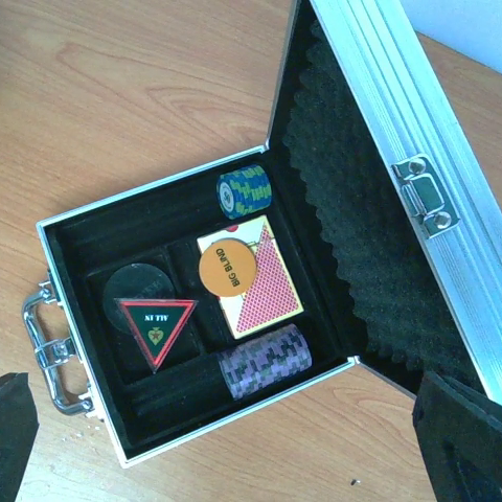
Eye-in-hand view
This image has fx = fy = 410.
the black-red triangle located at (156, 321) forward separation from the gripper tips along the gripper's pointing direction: 21 centimetres.
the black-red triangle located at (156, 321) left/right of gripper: Left.
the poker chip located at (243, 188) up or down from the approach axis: Down.
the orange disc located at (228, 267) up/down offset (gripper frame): Down: 9 centimetres.
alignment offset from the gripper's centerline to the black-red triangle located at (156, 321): Left: 6 centimetres, down: 13 centimetres.
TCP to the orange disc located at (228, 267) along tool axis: 24 centimetres.
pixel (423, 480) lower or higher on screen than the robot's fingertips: Lower.
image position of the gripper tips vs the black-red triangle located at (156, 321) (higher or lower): Lower.
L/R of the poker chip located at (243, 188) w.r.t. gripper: Right.
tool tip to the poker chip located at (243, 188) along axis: 26 centimetres.
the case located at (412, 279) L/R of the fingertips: Right.
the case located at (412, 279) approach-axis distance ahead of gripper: 11 centimetres.
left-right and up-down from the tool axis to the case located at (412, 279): Right: 10 centimetres, down: 3 centimetres.
